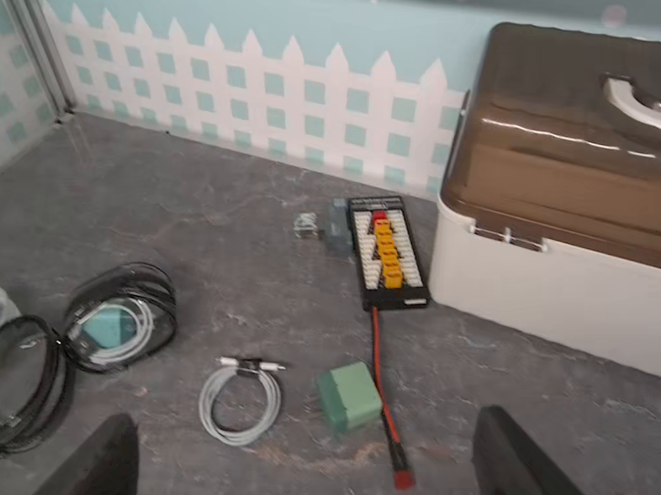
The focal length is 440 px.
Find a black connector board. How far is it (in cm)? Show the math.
Position in the image: (391, 269)
Edges: (356, 258), (414, 248)
Size in the image = sqrt((414 - 356)^2 + (258 - 248)^2) = 59 px
Physical size: about 6.6 cm
Depth = focal length * physical size / size in the image = 440 * 6.6 / 59 = 49.2 cm
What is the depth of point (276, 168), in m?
0.624
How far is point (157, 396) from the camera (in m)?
0.402
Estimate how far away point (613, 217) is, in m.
0.324
